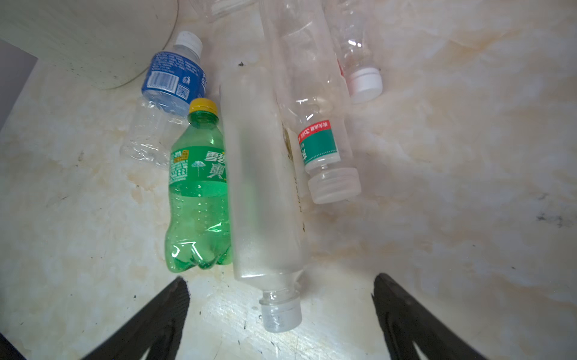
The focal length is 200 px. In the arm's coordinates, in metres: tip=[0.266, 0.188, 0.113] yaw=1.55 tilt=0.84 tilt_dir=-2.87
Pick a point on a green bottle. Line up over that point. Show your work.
Green bottle: at (197, 241)
Where the gripper would land: (300, 272)
Error right in the image ≈ -0.083 m
Error up in the image ≈ 0.019 m
Image right, in the arm's axes = (cos(yaw), sin(yaw)) = (cos(1.55), sin(1.55)) = (0.021, 1.000)
Image up, in the arm's axes = (-sin(yaw), cos(yaw)) = (-1.000, 0.021)
Move = error right × image right + error up × image up = -0.083 × (0.021, 1.000) + 0.019 × (-1.000, 0.021) = (-0.021, -0.083) m
Goal = tip + move = (0.266, 0.188) + (-0.021, -0.083) = (0.245, 0.105) m
Length of the move = √((-0.021)² + (-0.083)²) = 0.086 m
Already lined up (within 0.02 m)? 0.086 ≥ 0.02, so no
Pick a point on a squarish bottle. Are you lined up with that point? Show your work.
Squarish bottle: at (309, 84)
Where the gripper would land: (300, 272)
Error right in the image ≈ 0.015 m
Error up in the image ≈ 0.137 m
Image right, in the arm's axes = (cos(yaw), sin(yaw)) = (cos(1.55), sin(1.55)) = (0.021, 1.000)
Image up, in the arm's axes = (-sin(yaw), cos(yaw)) = (-1.000, 0.021)
Move = error right × image right + error up × image up = 0.015 × (0.021, 1.000) + 0.137 × (-1.000, 0.021) = (-0.137, 0.018) m
Goal = tip + move = (0.266, 0.188) + (-0.137, 0.018) = (0.129, 0.206) m
Length of the move = √((-0.137)² + 0.018²) = 0.138 m
Lined up (within 0.02 m)? 0.138 ≥ 0.02, so no
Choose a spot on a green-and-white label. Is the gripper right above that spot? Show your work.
Green-and-white label: at (197, 163)
Where the gripper would land: (300, 272)
Error right in the image ≈ -0.087 m
Error up in the image ≈ 0.082 m
Image right, in the arm's axes = (cos(yaw), sin(yaw)) = (cos(1.55), sin(1.55)) = (0.021, 1.000)
Image up, in the arm's axes = (-sin(yaw), cos(yaw)) = (-1.000, 0.021)
Move = error right × image right + error up × image up = -0.087 × (0.021, 1.000) + 0.082 × (-1.000, 0.021) = (-0.084, -0.085) m
Goal = tip + move = (0.266, 0.188) + (-0.084, -0.085) = (0.182, 0.103) m
Length of the move = √((-0.084)² + (-0.085)²) = 0.120 m
Lined up (within 0.02 m)? 0.120 ≥ 0.02, so no
